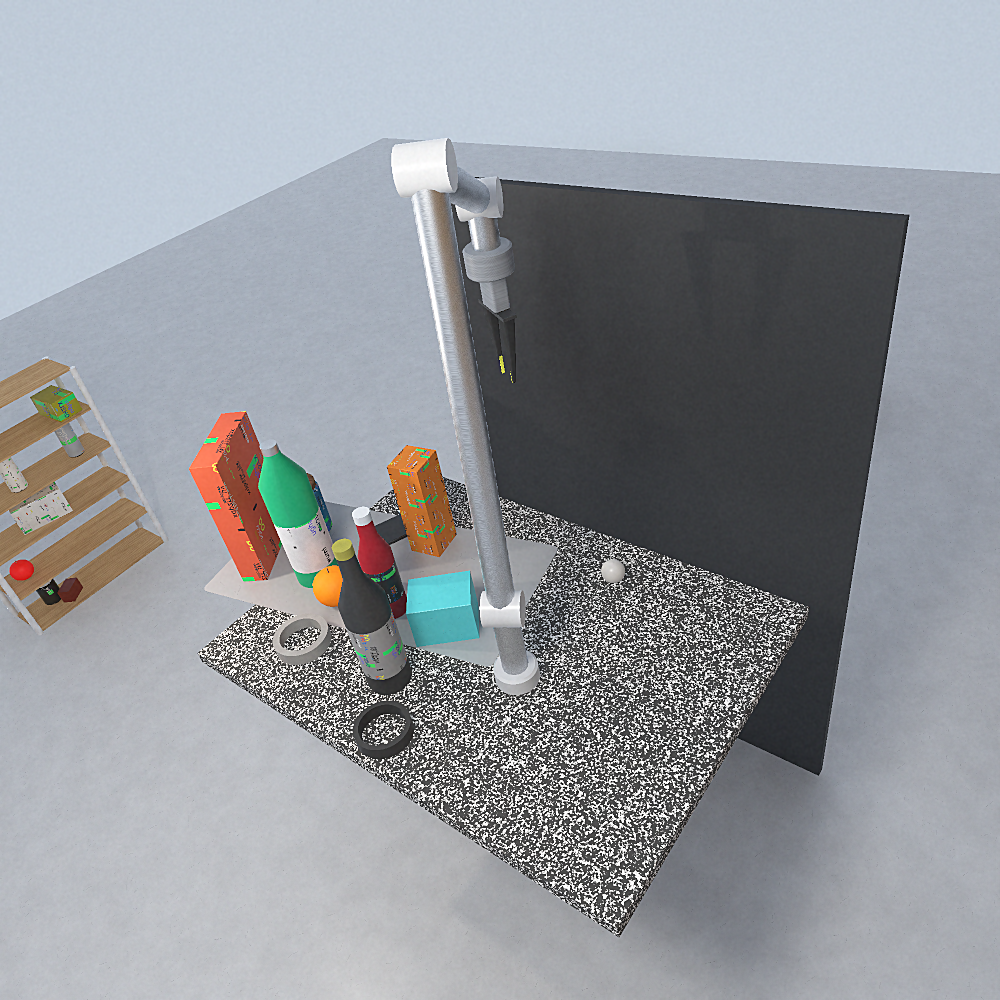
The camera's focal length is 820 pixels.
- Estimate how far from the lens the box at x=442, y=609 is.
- 1.38 m
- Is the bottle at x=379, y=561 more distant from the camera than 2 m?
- no
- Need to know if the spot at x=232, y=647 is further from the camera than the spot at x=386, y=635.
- yes
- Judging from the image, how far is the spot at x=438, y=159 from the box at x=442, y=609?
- 0.74 m
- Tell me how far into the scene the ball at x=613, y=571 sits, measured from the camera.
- 1.45 m
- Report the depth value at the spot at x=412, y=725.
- 1.29 m
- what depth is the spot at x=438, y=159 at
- 0.88 m
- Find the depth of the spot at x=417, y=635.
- 1.41 m
